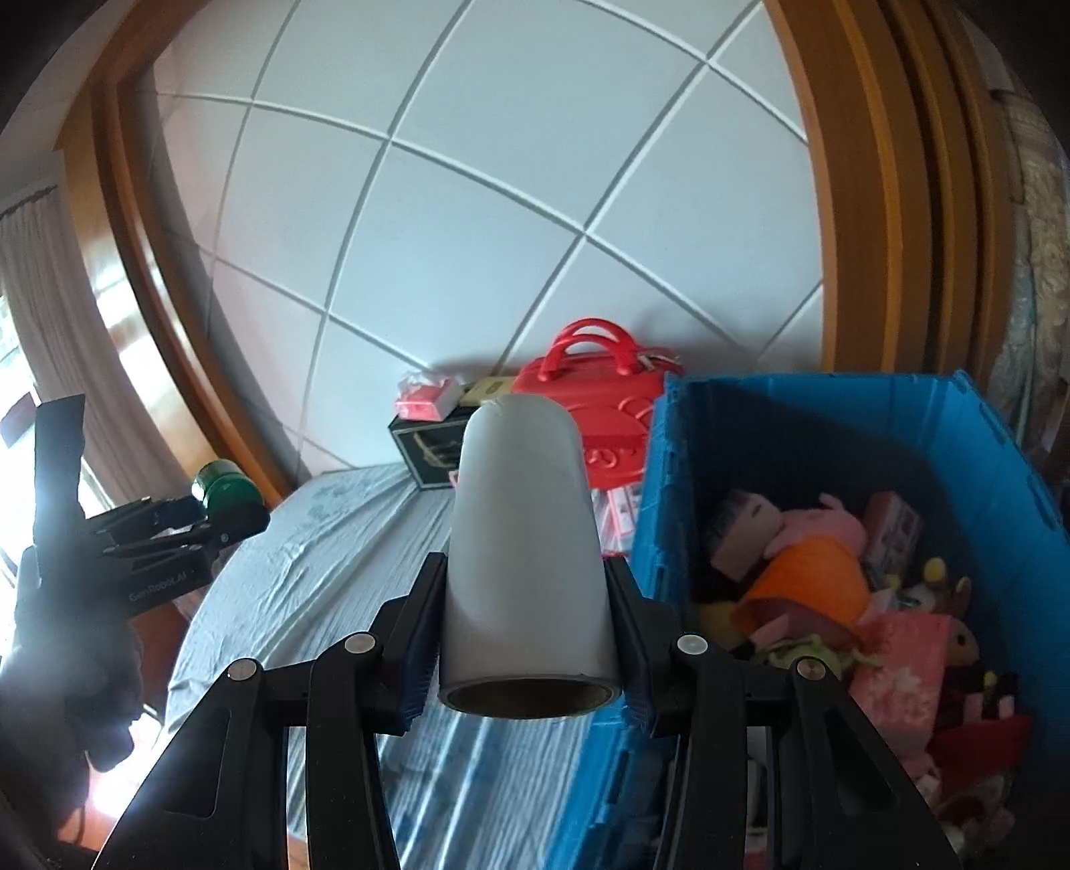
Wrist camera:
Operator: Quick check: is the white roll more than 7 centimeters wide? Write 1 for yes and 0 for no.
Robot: 0
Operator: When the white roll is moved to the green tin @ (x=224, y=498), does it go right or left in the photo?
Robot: Left
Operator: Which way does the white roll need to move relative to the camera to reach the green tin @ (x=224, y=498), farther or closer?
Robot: Farther
